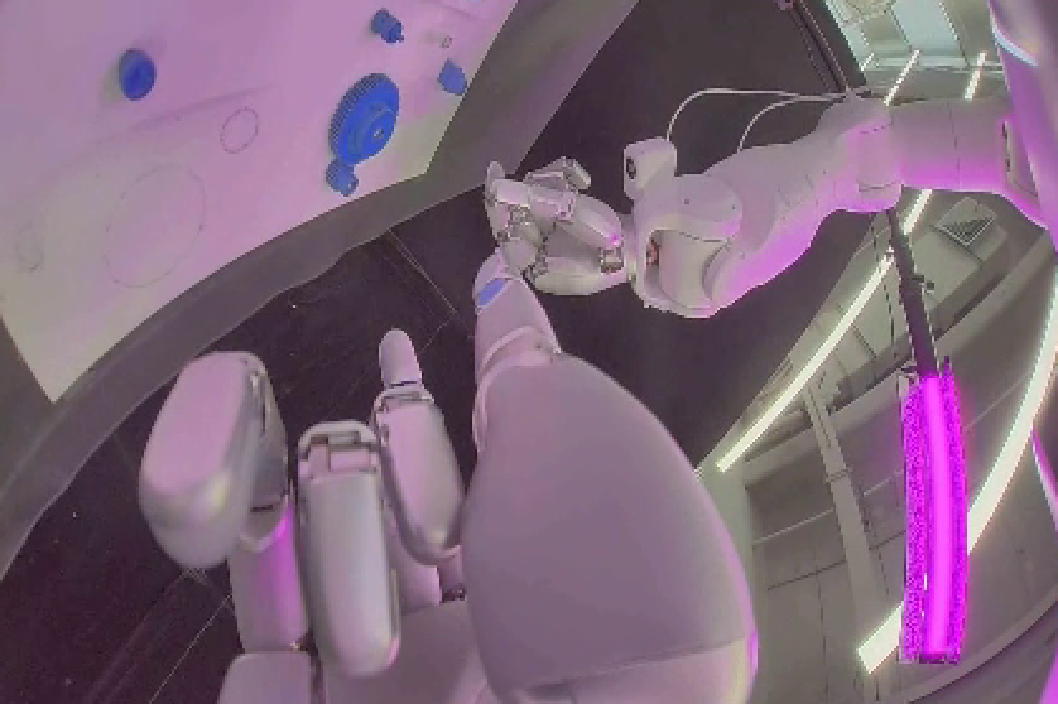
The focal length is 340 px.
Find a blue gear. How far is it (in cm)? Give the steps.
Location: (364, 114)
Endpoints: (344, 163), (388, 75)
Size in the image = √((388 − 344)² + (163 − 75)²) = 98 px
Actual size ≈ 6.1 cm
Depth = focal length × actual size ÷ size in the image = 340 × 6.1 ÷ 98 = 21.2 cm
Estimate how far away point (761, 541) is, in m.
2.089
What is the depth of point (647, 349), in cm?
105.8
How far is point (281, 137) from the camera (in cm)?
16.1
